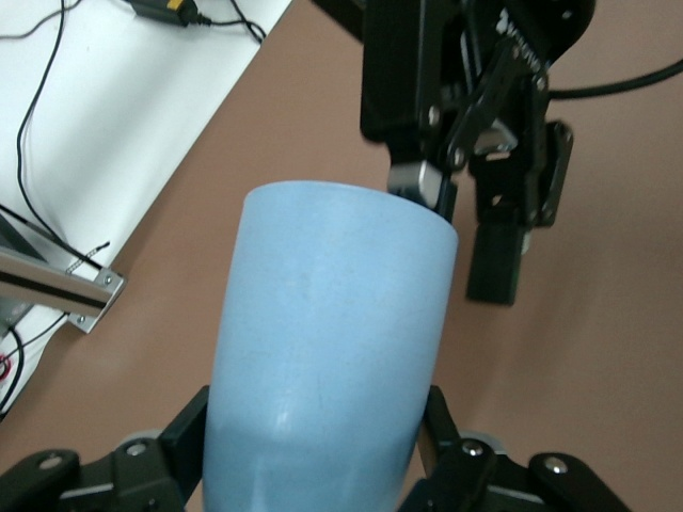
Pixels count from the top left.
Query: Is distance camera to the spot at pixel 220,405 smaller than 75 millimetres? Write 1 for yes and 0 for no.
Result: 0
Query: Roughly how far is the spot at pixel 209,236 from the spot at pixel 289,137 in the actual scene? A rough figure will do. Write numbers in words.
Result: one hundred seventy-three millimetres
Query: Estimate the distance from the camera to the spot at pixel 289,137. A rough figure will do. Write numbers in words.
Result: five hundred sixty-seven millimetres
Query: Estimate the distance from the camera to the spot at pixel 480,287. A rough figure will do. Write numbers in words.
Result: two hundred nineteen millimetres
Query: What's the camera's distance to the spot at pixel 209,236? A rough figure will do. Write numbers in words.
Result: five hundred thirty-nine millimetres
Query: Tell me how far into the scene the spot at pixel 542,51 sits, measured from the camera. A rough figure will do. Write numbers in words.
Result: one hundred eighty-nine millimetres
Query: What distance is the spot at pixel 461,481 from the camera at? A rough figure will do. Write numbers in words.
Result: ninety-two millimetres
